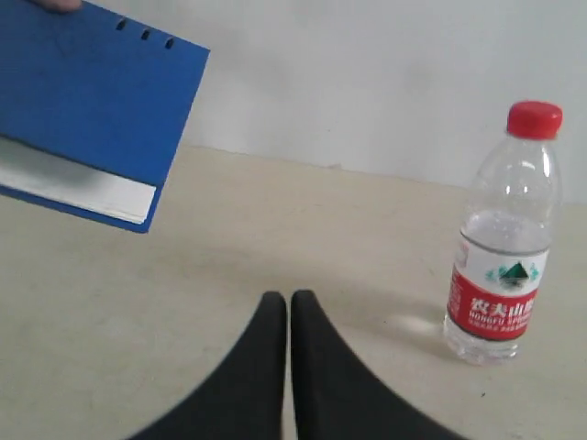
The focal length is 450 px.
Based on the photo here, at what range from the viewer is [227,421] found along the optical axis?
0.06 meters

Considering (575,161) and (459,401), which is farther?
(575,161)

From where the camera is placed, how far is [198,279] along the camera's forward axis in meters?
0.52

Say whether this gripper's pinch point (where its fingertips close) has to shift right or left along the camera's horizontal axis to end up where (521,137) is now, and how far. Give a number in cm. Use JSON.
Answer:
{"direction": "right", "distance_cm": 15.7}

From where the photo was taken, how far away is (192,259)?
1.825 ft

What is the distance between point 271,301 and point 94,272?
0.50m

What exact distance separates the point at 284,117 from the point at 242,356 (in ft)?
2.22

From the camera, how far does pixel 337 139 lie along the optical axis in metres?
0.72

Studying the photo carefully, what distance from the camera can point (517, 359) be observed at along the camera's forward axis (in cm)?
40.2

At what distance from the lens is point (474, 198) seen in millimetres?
359

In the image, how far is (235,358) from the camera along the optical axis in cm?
8.3

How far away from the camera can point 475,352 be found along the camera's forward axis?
0.39 m

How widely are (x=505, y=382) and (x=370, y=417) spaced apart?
1.242ft

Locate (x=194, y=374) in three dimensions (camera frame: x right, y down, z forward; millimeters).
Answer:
(-87, 154, 405)

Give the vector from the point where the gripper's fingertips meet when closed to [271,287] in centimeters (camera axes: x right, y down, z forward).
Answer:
(-2.2, 6.3, 38.3)

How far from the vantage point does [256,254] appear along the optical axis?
0.56 metres

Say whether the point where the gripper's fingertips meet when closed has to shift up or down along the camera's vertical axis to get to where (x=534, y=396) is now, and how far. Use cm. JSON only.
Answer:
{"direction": "down", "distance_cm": 12.5}

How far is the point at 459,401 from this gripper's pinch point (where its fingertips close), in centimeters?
31.1

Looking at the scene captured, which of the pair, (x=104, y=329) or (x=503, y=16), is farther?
(x=503, y=16)

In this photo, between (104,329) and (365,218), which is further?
(365,218)

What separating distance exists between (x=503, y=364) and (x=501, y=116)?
0.34 metres

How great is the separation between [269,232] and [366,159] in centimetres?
21.5

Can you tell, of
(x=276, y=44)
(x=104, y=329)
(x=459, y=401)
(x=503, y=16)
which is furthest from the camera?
(x=276, y=44)

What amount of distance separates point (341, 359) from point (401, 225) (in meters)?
0.54

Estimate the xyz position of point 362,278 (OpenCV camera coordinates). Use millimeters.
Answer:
(80, 86, 511)

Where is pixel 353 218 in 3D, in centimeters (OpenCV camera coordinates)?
(8.5, 2.3, 62.5)

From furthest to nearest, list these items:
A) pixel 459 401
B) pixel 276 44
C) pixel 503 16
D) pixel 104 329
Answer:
pixel 276 44, pixel 503 16, pixel 104 329, pixel 459 401
